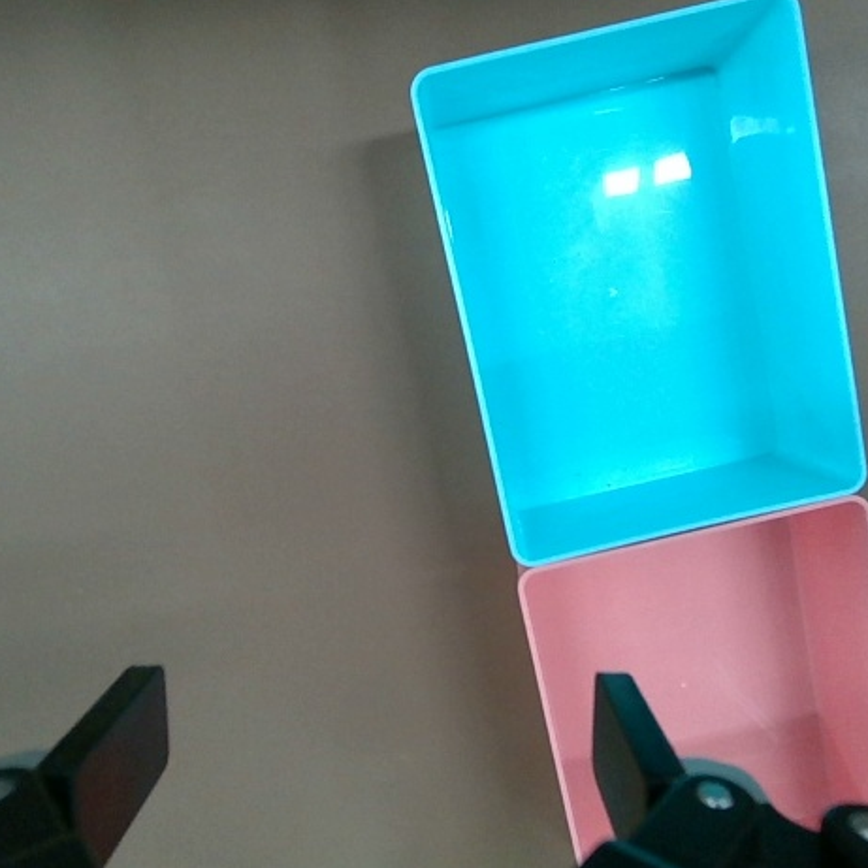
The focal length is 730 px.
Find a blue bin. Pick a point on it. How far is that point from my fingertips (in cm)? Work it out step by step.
Where the fingertips would meet: at (385, 688), depth ≈ 16.4 cm
Blue bin: at (627, 183), depth ≈ 54.9 cm
Forward = object depth - fingertip depth = 54.9 - 16.4 = 38.5 cm
Right of the fingertips ≈ 15.7 cm
Down from the fingertips ≈ -24.1 cm
Distance = sqrt(forward^2 + right^2 + down^2) = sqrt(38.5^2 + 15.7^2 + (-24.1)^2) = 48.1 cm
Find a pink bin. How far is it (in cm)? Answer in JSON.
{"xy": [744, 626], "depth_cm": 59.7}
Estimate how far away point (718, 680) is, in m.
0.60
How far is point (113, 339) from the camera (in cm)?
55.3
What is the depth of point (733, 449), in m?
0.58
